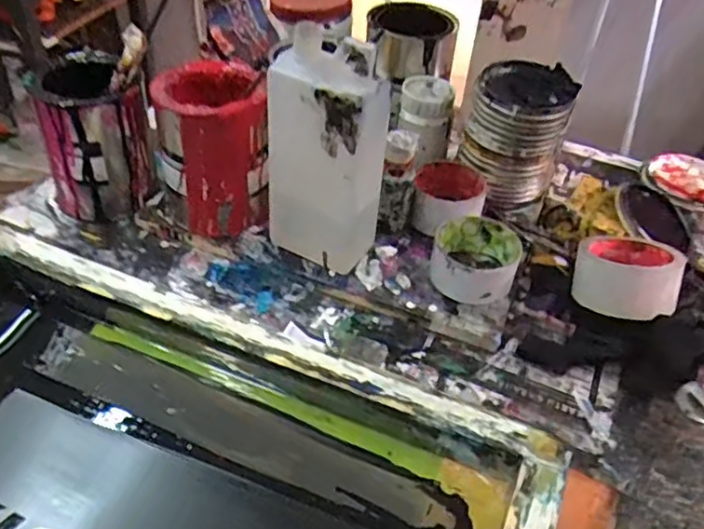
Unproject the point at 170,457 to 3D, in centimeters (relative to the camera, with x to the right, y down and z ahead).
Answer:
(-13.9, 14.8, 49.5)

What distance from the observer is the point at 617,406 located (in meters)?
0.556

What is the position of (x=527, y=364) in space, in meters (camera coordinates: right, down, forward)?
(0.157, 0.090, 0.579)

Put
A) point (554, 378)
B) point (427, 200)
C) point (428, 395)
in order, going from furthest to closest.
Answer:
1. point (427, 200)
2. point (554, 378)
3. point (428, 395)

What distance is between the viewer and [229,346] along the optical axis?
537 millimetres

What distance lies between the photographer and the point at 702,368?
58.6cm

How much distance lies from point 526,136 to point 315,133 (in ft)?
0.792

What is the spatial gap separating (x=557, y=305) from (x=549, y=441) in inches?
7.54

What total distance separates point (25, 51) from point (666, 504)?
1.623m

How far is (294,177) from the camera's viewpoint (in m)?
0.586

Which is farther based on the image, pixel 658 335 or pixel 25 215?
pixel 25 215

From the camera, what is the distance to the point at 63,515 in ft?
1.495

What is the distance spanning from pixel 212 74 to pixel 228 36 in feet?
0.248

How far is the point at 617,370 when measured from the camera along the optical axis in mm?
583

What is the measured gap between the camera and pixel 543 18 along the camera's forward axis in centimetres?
71.9

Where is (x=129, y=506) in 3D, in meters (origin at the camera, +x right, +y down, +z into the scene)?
(-0.160, 0.174, 0.464)

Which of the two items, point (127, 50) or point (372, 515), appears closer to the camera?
point (372, 515)

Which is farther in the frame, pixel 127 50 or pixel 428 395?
pixel 127 50

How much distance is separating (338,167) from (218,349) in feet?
0.611

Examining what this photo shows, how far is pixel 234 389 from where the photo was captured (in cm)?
55.0

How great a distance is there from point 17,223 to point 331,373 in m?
0.405

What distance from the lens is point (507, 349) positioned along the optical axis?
0.587 meters

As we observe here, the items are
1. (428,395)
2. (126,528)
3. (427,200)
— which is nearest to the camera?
(126,528)
